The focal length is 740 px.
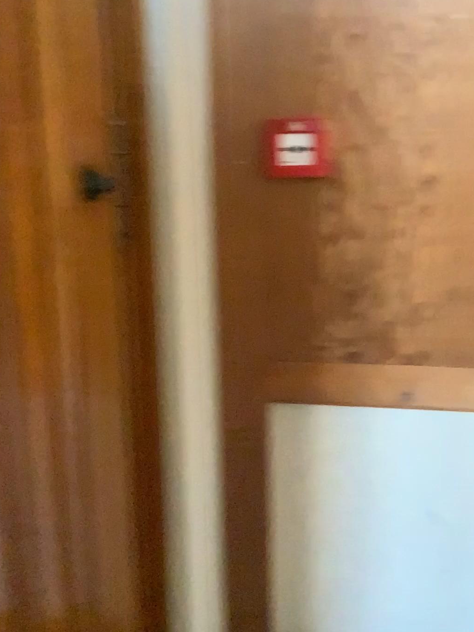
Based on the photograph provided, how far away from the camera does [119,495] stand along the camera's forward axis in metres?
1.44

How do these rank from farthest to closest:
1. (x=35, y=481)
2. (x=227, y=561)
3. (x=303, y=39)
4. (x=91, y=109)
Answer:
(x=227, y=561) → (x=303, y=39) → (x=91, y=109) → (x=35, y=481)

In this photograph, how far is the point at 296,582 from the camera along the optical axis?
1974 millimetres

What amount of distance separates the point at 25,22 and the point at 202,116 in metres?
0.62

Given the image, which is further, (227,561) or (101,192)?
(227,561)

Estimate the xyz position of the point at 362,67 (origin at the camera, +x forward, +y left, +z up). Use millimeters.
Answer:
(1572, -274, 542)

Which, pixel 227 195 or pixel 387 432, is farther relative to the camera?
pixel 387 432

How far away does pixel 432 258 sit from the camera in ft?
5.44

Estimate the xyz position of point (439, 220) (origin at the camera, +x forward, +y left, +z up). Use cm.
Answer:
(163, -45, 21)

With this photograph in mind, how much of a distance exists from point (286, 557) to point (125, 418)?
72 cm

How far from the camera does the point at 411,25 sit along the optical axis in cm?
153

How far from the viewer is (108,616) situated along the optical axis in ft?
4.67

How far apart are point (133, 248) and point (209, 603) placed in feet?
3.16

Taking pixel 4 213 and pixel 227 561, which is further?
pixel 227 561

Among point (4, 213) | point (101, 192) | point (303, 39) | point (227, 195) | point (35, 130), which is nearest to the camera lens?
point (4, 213)

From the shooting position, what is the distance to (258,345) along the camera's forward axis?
1.79 metres

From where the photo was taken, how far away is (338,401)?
180 centimetres

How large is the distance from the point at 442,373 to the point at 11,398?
41.6 inches

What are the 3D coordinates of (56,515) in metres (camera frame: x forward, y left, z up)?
(1.18, 0.28, -0.31)

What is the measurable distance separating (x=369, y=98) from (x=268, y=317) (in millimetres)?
557

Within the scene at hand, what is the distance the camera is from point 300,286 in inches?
68.2

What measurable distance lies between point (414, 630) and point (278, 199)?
1.16 metres

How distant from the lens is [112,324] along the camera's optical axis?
145cm
